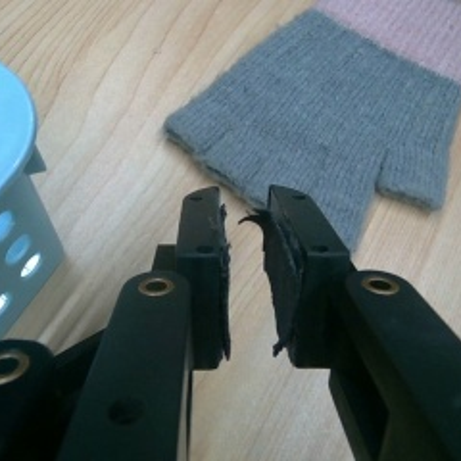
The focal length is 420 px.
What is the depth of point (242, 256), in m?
0.16
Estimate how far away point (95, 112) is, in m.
0.18
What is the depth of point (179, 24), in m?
0.21
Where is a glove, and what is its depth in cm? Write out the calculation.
Pixel: (346, 116)
Opposite edges: (222, 75), (450, 138)
Apparent size = √((450 - 222)² + (138 - 75)²) = 237 px
Physical size ≈ 10.7 cm
Depth = focal length × physical size / apparent size = 420 × 10.7 / 237 = 19.0 cm
